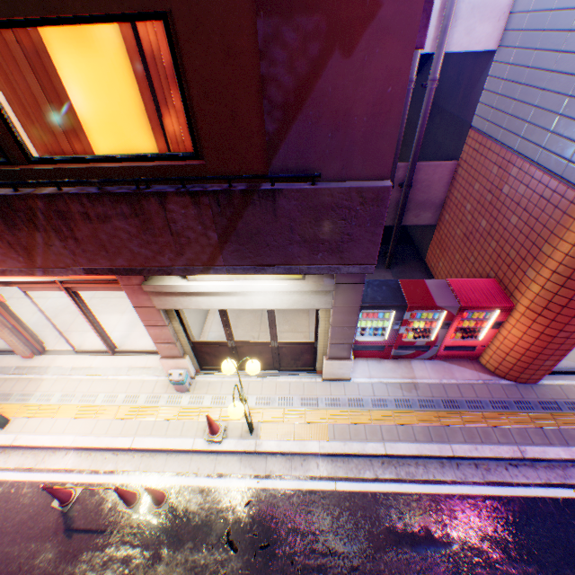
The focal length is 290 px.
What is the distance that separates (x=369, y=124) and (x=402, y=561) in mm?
6766

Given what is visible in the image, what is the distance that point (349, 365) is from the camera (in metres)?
6.84

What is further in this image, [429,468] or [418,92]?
[418,92]

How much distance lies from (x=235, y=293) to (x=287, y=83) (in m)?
3.56

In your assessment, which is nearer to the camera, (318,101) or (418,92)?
(318,101)

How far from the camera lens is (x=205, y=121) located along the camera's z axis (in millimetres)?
3896

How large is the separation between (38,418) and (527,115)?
1271 centimetres

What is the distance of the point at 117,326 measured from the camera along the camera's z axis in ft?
29.4

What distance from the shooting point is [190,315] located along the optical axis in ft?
25.4

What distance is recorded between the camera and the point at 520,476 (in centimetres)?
579

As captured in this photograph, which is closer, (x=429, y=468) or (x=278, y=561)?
(x=278, y=561)

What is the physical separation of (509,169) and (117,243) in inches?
307

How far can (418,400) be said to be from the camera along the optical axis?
6844 millimetres

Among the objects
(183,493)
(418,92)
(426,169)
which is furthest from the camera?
(418,92)

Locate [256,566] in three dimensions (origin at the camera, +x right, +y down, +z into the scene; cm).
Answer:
(-54, 483, 497)

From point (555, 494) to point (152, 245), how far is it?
334 inches

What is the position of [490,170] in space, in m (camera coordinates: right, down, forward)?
(4.92, -2.83, 6.95)

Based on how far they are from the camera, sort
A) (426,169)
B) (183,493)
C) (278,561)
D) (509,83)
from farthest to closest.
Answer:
(426,169)
(509,83)
(183,493)
(278,561)

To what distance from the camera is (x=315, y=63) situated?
8.15 feet

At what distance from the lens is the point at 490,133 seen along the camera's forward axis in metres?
6.94

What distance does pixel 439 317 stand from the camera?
674cm

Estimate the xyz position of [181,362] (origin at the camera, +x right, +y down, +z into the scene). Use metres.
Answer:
(-2.58, 1.83, 7.02)

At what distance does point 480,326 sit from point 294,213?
19.8ft
